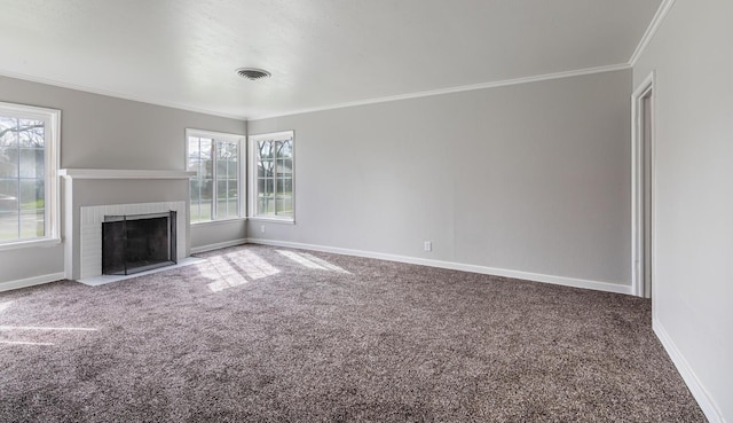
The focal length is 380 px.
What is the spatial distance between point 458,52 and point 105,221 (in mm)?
4595

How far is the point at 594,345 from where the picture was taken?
8.82ft

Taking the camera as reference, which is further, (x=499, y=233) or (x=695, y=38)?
(x=499, y=233)

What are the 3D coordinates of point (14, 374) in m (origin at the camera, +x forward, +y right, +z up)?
(2.30, -2.15, -0.99)

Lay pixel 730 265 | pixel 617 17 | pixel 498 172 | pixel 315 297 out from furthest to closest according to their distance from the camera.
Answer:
1. pixel 498 172
2. pixel 315 297
3. pixel 617 17
4. pixel 730 265

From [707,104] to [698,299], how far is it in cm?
104

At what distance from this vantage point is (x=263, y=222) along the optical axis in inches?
270

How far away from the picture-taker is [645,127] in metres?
3.62

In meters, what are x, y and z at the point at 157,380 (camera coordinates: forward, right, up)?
(2.23, -1.24, -1.00)

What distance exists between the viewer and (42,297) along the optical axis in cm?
384

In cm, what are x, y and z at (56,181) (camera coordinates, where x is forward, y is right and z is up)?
(446, -367, 35)

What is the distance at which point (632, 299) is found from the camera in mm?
3697

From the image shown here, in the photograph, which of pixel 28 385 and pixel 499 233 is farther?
pixel 499 233

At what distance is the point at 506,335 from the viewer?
9.41 ft

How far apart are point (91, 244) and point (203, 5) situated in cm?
354

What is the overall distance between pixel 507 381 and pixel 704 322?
3.45ft

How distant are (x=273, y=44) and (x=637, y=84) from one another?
3417mm

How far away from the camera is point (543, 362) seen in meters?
2.43

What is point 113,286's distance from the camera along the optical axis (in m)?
4.27

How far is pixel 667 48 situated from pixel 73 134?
595 centimetres

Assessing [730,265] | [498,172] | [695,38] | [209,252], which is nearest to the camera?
[730,265]

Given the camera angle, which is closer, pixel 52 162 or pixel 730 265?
pixel 730 265

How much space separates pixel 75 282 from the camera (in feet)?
14.4
